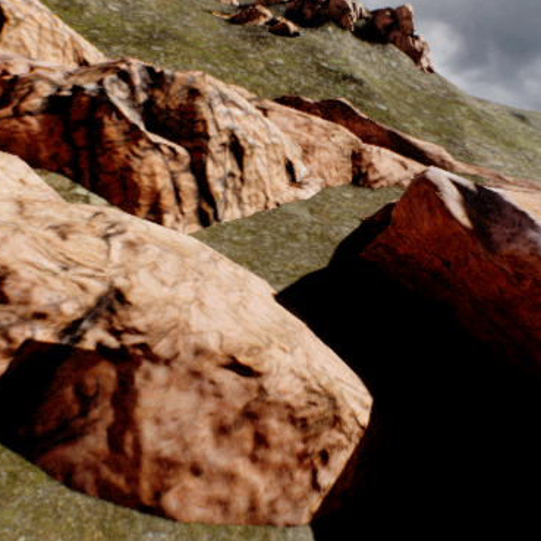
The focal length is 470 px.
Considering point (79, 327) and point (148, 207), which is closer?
point (79, 327)

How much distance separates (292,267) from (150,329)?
30.1ft

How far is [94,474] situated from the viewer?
38.6ft

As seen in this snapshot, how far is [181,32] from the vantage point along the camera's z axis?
53.6 metres

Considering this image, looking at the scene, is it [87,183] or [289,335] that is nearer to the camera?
[289,335]

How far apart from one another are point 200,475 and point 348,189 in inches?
846

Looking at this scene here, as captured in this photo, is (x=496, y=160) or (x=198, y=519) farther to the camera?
(x=496, y=160)

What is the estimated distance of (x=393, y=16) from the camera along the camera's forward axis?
226 feet

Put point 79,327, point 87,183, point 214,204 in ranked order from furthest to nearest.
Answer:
point 214,204 → point 87,183 → point 79,327

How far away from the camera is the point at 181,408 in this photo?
12.1 meters

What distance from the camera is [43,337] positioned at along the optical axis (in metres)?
11.9

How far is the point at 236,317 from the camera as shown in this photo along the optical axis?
13817 millimetres

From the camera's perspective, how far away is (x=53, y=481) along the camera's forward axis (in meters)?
11.7

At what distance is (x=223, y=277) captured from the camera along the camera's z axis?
1629cm

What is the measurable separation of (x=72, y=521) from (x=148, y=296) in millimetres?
5027

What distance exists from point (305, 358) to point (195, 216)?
36.4 ft

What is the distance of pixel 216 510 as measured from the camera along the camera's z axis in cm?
1153

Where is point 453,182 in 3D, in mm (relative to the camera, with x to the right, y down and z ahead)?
(7375, -3551, 17804)

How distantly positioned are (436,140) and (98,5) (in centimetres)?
4190

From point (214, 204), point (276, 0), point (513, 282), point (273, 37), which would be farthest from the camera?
point (276, 0)

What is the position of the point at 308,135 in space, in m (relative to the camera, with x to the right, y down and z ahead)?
(2.64, -9.26, 31.00)

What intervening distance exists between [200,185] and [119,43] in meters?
30.4

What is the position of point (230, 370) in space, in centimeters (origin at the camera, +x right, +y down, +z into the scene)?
(-93, 245, 1257)
